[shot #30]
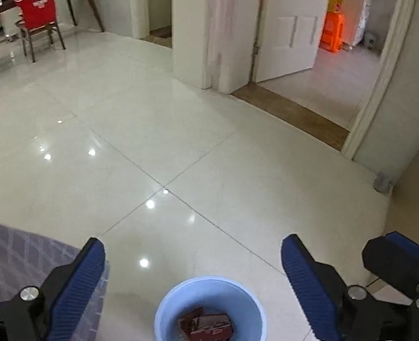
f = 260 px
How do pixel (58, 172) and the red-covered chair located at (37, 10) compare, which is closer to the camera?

Pixel (58, 172)

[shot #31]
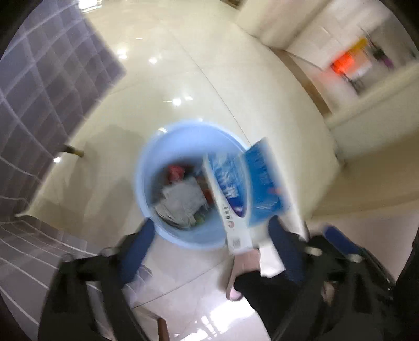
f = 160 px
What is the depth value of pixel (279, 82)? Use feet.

2.8 feet

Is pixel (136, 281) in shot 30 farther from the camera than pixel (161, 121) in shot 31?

Yes

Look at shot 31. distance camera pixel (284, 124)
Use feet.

2.4 feet

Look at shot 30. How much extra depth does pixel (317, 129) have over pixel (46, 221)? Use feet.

1.7 feet

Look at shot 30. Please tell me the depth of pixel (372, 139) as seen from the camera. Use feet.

3.5 feet

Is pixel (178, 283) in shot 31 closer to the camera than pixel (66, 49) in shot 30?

Yes

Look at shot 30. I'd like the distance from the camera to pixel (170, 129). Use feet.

4.4 feet

